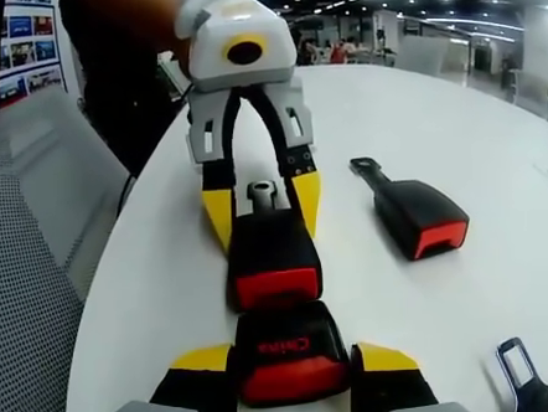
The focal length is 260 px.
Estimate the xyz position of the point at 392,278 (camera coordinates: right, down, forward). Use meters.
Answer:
(0.079, 0.047, 0.158)

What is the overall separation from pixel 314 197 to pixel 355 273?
0.063 metres

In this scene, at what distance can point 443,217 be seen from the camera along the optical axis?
155 mm

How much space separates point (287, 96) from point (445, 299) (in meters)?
0.187

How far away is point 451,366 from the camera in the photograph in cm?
9.8

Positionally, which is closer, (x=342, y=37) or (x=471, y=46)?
(x=471, y=46)

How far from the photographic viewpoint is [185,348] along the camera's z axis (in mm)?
133

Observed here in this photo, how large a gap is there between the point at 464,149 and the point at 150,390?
0.472 metres

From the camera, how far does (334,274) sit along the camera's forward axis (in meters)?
0.168

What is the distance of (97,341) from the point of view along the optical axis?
0.136 m

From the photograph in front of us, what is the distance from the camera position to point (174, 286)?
176 mm

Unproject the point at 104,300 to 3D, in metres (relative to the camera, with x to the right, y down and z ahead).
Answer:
(-0.138, 0.072, 0.169)

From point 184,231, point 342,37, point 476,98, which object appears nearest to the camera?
point 184,231

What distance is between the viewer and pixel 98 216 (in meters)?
0.272

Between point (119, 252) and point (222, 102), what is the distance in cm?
16.6

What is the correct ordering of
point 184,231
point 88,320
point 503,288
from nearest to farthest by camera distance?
point 503,288 → point 88,320 → point 184,231

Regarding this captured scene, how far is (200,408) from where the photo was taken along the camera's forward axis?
57 millimetres

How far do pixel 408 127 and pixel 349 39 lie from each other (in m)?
6.281

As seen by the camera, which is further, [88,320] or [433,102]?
[433,102]

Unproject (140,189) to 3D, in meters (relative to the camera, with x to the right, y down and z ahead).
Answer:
(-0.183, -0.027, 0.328)

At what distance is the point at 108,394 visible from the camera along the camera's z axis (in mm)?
104

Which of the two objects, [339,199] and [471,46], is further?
[471,46]

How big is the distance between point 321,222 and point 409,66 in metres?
1.772
